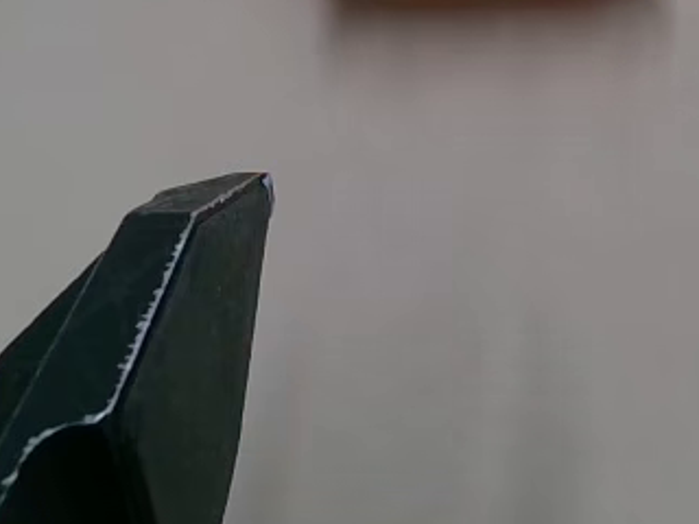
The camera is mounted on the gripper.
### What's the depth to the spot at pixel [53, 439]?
Approx. 61 mm

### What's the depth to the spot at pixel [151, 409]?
Approx. 66 mm

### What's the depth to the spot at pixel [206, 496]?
Approx. 78 mm

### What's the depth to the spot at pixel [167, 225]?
Approx. 76 mm

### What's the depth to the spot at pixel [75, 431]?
Approx. 61 mm

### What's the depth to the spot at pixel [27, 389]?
Approx. 64 mm

